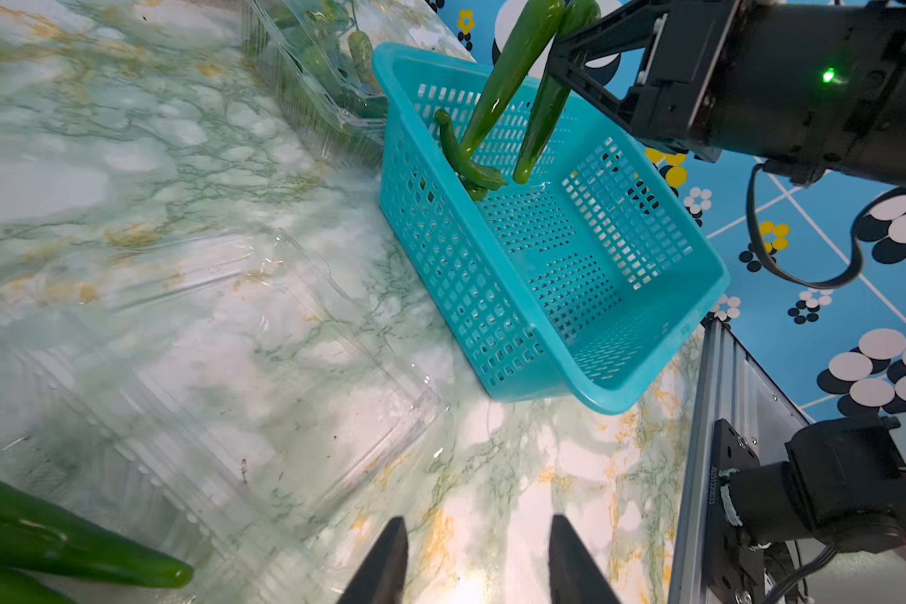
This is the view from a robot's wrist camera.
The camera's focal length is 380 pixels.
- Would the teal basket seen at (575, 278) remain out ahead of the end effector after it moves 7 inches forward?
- Yes
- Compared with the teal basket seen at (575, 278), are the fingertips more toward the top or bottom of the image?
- Bottom
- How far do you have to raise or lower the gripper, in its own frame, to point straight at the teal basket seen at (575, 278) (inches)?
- 2.8 inches down
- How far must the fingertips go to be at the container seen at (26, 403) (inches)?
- 7.9 inches
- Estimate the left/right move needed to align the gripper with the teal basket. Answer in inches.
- 4.8 inches to the right
